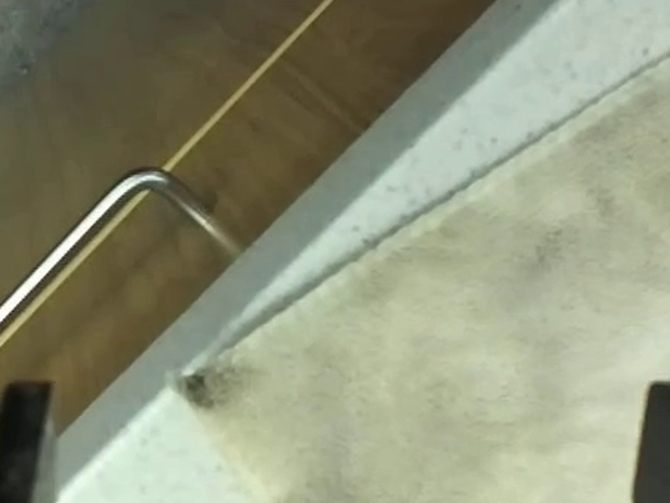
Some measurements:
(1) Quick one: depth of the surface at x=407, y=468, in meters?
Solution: 0.281 m.
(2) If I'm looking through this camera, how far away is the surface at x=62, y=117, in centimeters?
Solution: 70.5 cm.
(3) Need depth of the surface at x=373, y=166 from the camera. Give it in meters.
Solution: 0.268 m.
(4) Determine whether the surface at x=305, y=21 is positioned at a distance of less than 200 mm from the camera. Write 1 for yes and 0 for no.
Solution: 0
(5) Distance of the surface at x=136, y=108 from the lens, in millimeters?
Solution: 558 mm.
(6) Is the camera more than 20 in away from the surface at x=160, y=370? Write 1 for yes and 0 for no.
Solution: 0
